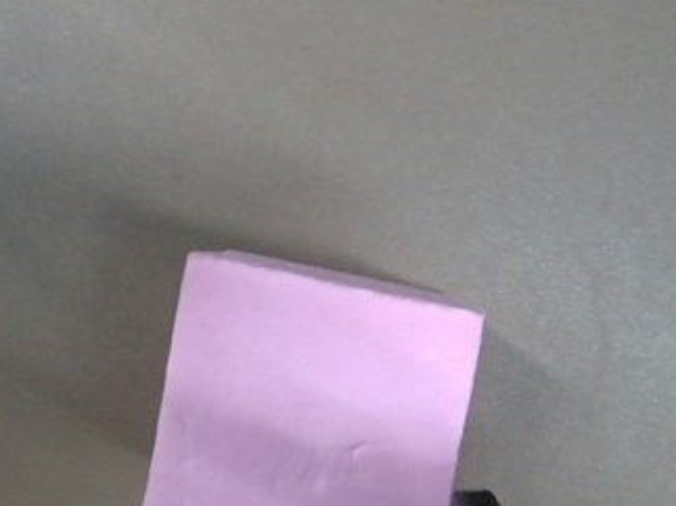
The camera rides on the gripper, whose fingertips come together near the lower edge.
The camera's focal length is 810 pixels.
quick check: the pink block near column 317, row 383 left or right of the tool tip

Right.

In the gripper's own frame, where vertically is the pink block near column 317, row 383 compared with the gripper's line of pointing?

2.6 centimeters up.

